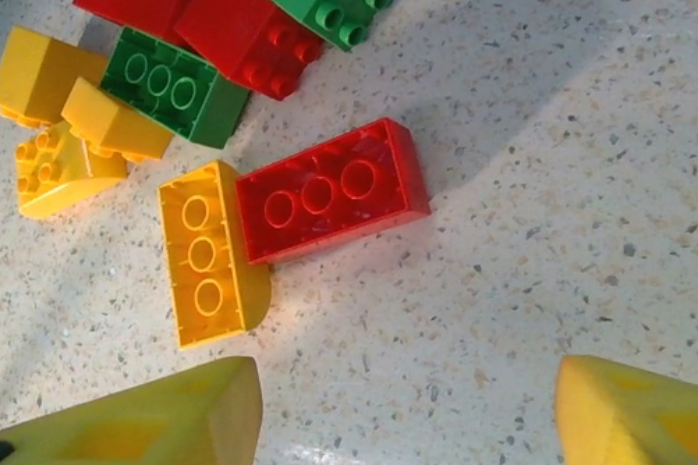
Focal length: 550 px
1. With pixel x growing to the right, is the x of the yellow brick near x=39, y=68 minus the x of the yellow lego near x=219, y=291 negative or positive?
Negative.
2. Between the yellow brick near x=39, y=68 and the image centre, which has the larger pixel x-coordinate, the object or the centre?
The centre.
3. To crop this photo so the red lego near x=351, y=187 is cut out but the yellow lego near x=219, y=291 stays in, which side should be trimmed: left or right?
Right.
